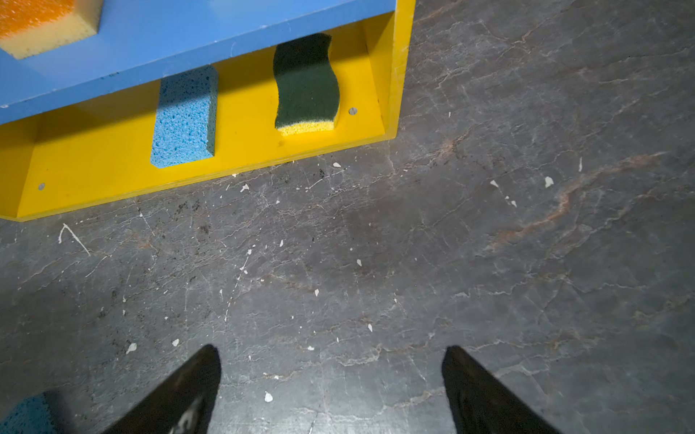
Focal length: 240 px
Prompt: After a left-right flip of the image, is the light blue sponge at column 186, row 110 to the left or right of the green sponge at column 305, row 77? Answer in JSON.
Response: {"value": "right"}

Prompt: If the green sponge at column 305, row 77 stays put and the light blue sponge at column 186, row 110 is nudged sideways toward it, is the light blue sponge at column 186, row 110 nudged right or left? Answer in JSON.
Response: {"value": "right"}

